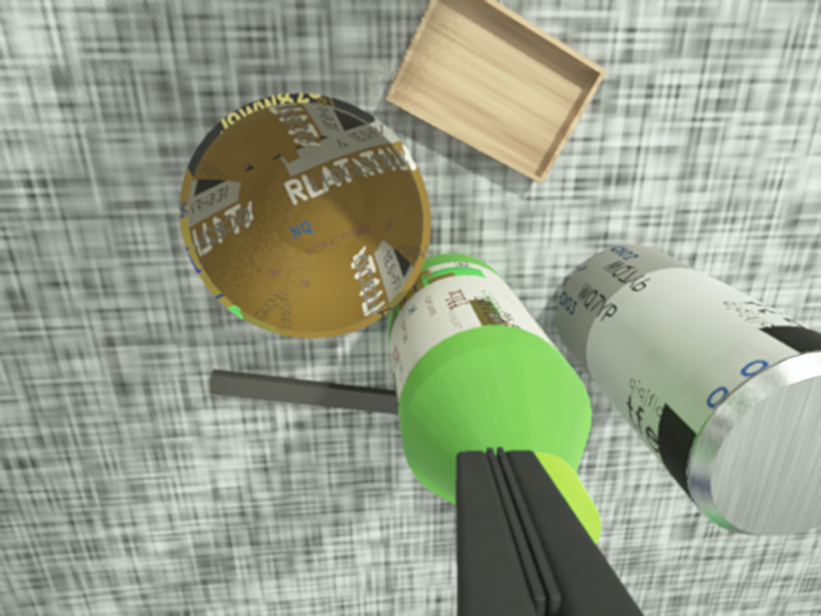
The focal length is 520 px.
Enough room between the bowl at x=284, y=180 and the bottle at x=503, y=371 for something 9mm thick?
no
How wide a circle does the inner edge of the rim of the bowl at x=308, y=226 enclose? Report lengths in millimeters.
86mm
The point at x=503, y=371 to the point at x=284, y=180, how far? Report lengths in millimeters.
130mm
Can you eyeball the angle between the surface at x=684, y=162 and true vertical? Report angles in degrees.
90°
